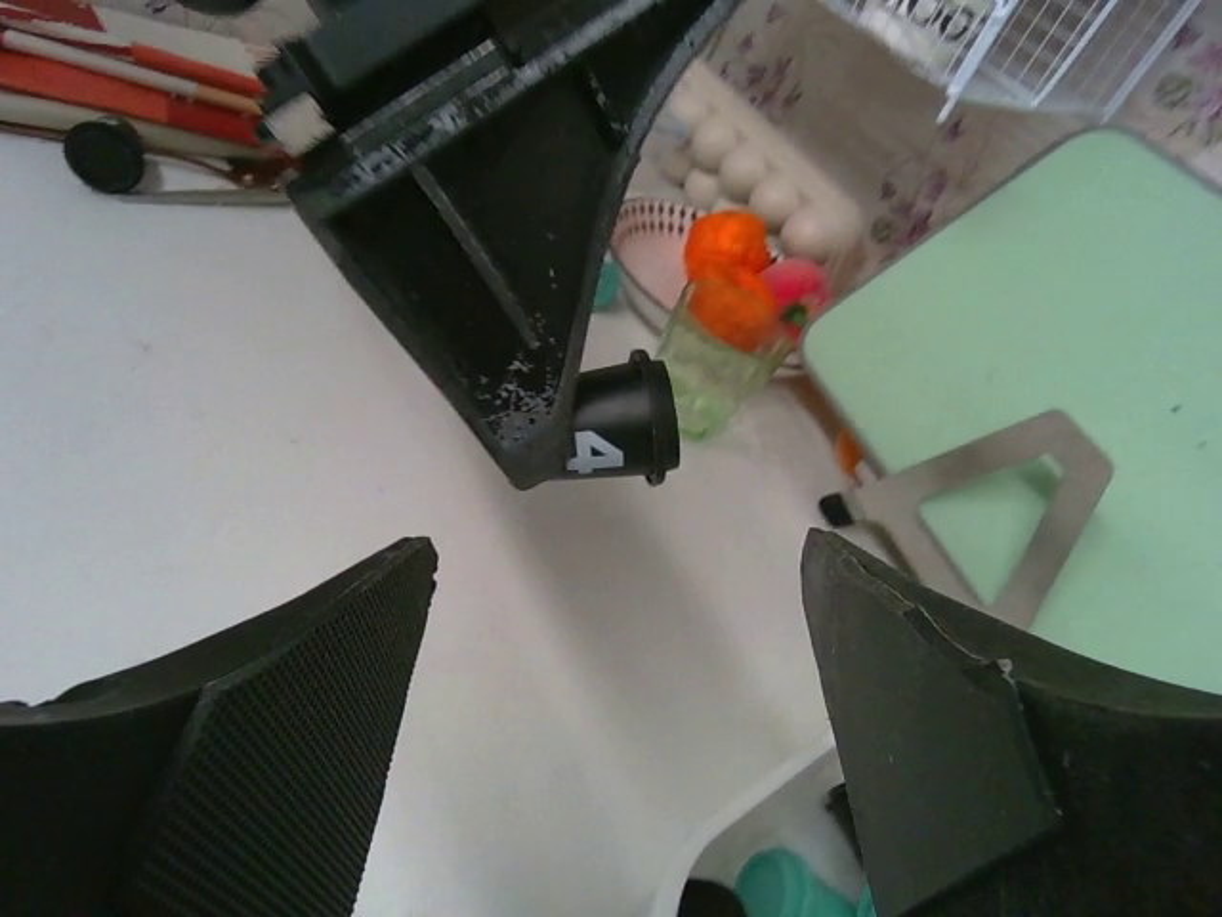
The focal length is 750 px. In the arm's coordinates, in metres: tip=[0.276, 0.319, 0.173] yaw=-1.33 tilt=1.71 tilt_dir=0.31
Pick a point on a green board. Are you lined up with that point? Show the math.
Green board: at (1072, 295)
Going straight down, the gripper lands at: (411, 850)
Gap right in the picture ≈ 0.282 m
Gap up in the picture ≈ 0.285 m
Picture right, in the arm's axes = (cos(yaw), sin(yaw)) = (cos(-1.33), sin(-1.33)) = (0.238, -0.971)
Picture up, in the arm's axes = (-sin(yaw), cos(yaw)) = (0.971, 0.238)
Move = gap right * picture right + gap up * picture up = 0.282 * (0.238, -0.971) + 0.285 * (0.971, 0.238) = (0.344, -0.206) m
Goal = tip + move = (0.276, 0.319) + (0.344, -0.206) = (0.620, 0.113) m
Length of the move = sqrt(0.344^2 + (-0.206)^2) = 0.401 m
Lined up (within 0.02 m)? 0.401 >= 0.02, so no
